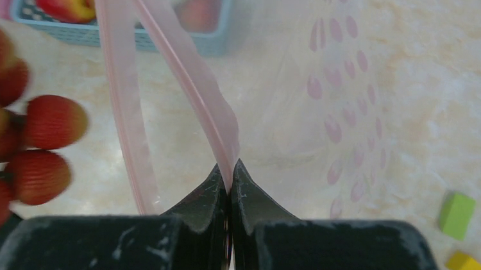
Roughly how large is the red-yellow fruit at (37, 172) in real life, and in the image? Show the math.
Real size ~ 3.3 cm
Edge pixels: (29, 150), (49, 200)
Size in the image = sqrt((49 - 29)**2 + (200 - 150)**2) = 54 px
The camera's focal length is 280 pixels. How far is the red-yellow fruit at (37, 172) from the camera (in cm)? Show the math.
Depth = focal length * real size / size in the image = 280 * 3.3 / 54 = 17.1 cm
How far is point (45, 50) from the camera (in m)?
0.450
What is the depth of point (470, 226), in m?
0.357
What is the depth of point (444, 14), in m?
0.407
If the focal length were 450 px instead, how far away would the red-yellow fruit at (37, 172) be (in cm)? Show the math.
Depth = focal length * real size / size in the image = 450 * 3.3 / 54 = 27.5 cm
